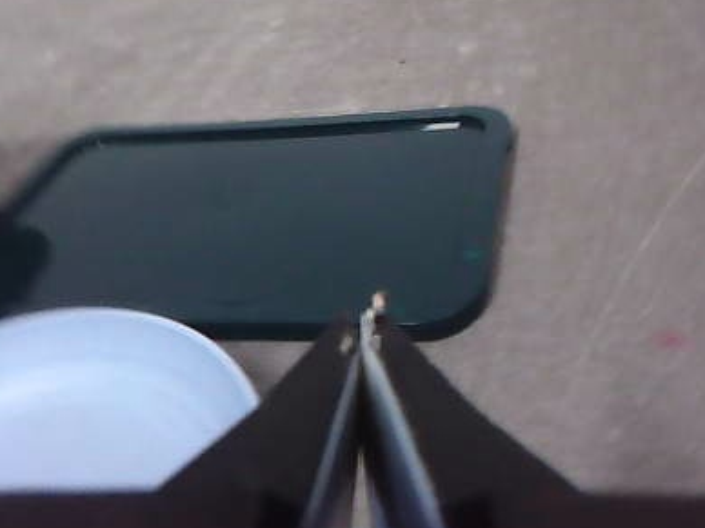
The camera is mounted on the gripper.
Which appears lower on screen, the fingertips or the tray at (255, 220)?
the fingertips
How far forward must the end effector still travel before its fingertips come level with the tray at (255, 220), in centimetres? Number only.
24.2
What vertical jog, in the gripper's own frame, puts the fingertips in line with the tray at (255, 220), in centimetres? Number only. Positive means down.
8.5
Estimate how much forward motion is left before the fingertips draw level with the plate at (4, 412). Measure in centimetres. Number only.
15.4
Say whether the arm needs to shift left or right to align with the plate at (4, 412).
left
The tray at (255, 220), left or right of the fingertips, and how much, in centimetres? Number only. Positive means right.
-5.0
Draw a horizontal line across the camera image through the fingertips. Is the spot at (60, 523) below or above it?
below
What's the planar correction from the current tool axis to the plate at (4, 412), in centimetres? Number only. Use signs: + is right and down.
-13.6, 12.4
